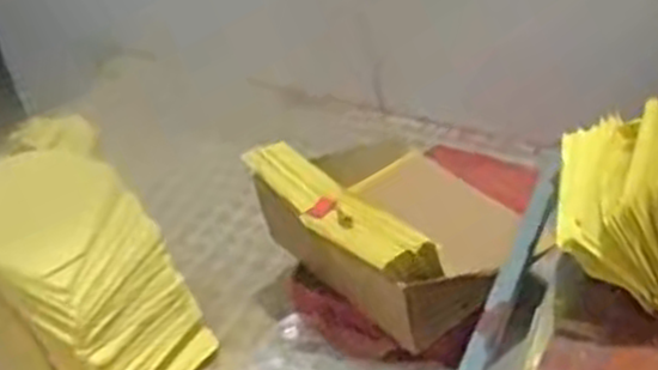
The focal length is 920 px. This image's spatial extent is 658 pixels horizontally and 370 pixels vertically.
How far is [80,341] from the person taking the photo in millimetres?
896

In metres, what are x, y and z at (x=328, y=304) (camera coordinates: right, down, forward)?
(0.000, 0.128, 0.997)

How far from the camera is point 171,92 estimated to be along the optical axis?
1463 mm

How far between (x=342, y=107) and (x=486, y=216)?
1.207 ft

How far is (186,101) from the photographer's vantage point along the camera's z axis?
145.8 centimetres

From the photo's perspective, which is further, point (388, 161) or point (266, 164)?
point (388, 161)

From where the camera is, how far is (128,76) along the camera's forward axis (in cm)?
147.9

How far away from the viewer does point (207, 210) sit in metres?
1.25

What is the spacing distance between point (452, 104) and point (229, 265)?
0.39 meters

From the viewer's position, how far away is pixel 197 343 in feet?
3.26

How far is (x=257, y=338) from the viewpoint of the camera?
1026 mm

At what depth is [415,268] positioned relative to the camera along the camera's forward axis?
83.0 cm

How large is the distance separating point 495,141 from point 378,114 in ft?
0.56

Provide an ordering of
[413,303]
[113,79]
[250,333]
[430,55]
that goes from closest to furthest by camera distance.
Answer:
1. [413,303]
2. [250,333]
3. [430,55]
4. [113,79]

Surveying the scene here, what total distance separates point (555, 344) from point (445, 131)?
2.209ft

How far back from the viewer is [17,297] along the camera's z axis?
35.47 inches

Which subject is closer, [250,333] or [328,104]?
[250,333]

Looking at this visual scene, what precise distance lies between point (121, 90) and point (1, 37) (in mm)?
347

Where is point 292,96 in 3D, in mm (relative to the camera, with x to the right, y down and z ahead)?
(-52, -131, 1387)

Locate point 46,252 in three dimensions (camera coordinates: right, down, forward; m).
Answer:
(-0.260, 0.062, 0.896)

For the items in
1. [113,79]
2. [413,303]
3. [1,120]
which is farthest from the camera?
[1,120]

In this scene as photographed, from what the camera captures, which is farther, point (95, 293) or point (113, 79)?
point (113, 79)

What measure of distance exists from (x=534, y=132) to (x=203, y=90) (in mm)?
508
